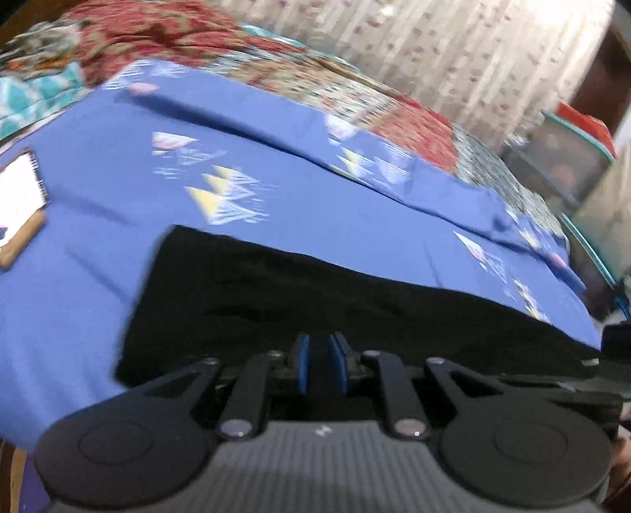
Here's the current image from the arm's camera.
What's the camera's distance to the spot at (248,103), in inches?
20.6 inches or so.

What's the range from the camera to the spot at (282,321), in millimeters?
Maybe 213 millimeters.

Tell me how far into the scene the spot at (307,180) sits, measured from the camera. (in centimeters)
Its depth is about 46.6 centimeters.

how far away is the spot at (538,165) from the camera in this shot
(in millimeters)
Estimated at 1063 millimeters.

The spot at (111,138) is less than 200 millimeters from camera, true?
no

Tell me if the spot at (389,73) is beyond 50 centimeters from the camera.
yes

